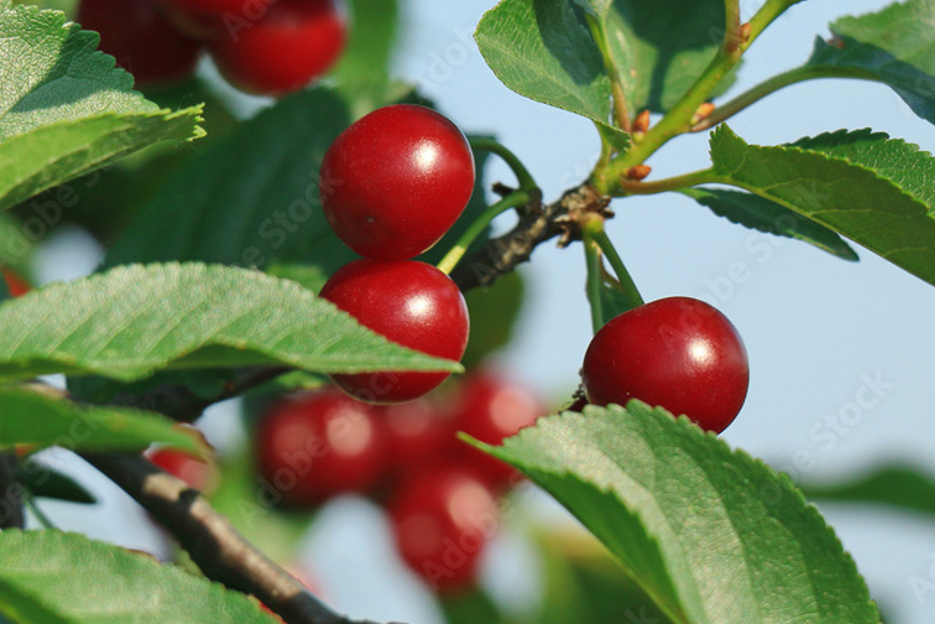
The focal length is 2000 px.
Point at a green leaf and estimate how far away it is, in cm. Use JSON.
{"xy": [166, 330], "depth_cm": 19.2}
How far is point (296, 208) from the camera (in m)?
0.29
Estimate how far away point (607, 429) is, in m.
0.21
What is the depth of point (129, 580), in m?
0.18
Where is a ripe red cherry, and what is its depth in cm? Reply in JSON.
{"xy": [670, 362], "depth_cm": 22.7}
